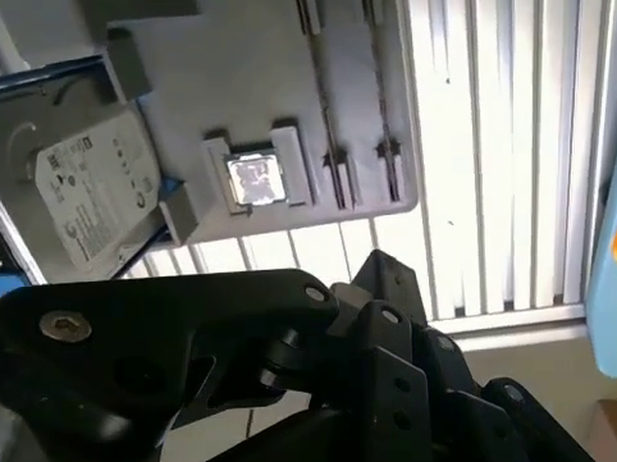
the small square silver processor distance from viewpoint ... 33.7 centimeters
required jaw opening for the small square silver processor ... 3.5 centimeters
